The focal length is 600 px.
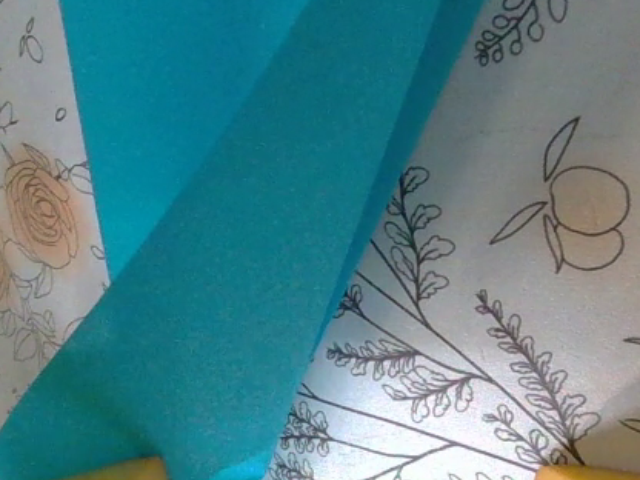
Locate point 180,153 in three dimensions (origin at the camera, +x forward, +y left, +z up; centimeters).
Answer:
(9.8, 2.2, 1.4)

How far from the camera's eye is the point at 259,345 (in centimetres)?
8.9

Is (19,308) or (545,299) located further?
(19,308)

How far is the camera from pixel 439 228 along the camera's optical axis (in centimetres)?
8.5

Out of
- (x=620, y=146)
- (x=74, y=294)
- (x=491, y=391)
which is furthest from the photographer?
(x=74, y=294)

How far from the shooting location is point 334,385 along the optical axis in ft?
0.35

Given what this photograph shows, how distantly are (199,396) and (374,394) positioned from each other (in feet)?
0.10

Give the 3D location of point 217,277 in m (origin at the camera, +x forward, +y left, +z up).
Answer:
(0.083, 0.014, -0.005)

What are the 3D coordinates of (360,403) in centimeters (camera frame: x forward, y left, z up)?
(10.4, -0.7, -2.9)

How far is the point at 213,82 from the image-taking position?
3.56 inches

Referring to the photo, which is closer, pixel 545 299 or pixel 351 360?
pixel 545 299

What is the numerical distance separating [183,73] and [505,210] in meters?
0.05

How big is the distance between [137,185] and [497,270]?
0.06 meters

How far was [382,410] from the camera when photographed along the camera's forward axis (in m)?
0.10

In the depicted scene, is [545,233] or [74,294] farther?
[74,294]

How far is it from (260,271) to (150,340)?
0.061 ft

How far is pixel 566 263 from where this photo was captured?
0.08 meters

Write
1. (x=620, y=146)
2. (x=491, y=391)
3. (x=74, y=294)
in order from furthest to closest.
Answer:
(x=74, y=294), (x=491, y=391), (x=620, y=146)

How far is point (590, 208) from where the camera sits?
72 millimetres

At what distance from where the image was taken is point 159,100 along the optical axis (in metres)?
0.10

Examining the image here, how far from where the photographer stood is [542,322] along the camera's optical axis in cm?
8.0

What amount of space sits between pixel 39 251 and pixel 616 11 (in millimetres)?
134

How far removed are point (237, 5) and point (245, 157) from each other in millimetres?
22
